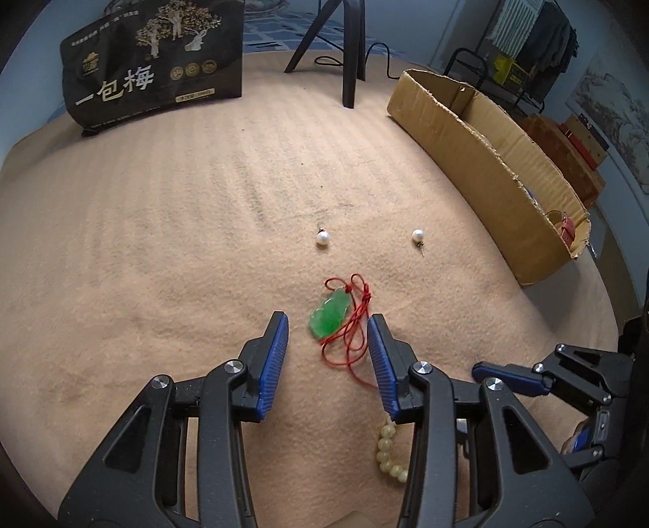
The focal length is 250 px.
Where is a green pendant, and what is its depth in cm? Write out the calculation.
Location: (327, 318)
Opposite edges: (313, 333), (350, 295)
Size in pixels = sqrt((350 - 313)^2 + (333 - 295)^2) = 53 px
Physical size ≈ 3.0 cm
Depth = focal length * physical size / size in pixels = 250 * 3.0 / 53 = 14.2 cm
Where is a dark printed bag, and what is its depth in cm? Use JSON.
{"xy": [185, 65], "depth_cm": 17.9}
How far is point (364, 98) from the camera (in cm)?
28.5
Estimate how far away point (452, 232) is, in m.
0.187
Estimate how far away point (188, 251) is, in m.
0.140
